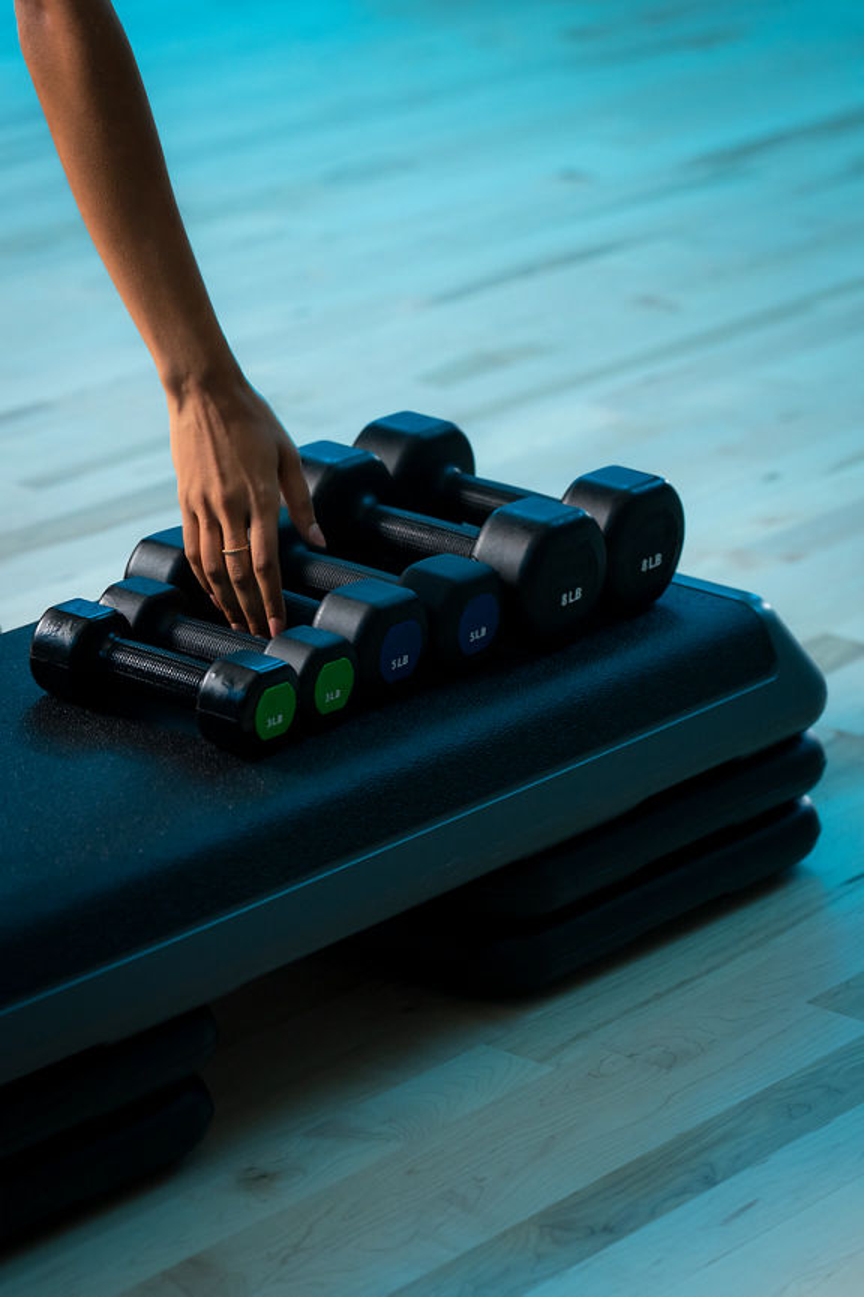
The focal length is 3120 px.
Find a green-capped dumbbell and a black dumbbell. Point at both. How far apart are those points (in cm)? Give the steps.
Green-capped dumbbell: at (120, 661), depth ≈ 177.9 cm
Black dumbbell: at (600, 494), depth ≈ 187.7 cm
Offset in the image plane ≈ 29.7 cm
Depth offset = 187.7 − 177.9 = 9.8 cm
Distance = √(offset in the image plane² + depth offset²) = √(29.7² + 9.8²) = 31.3 cm
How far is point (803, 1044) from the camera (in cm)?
173.7
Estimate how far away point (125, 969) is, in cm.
160.6
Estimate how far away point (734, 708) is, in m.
1.84
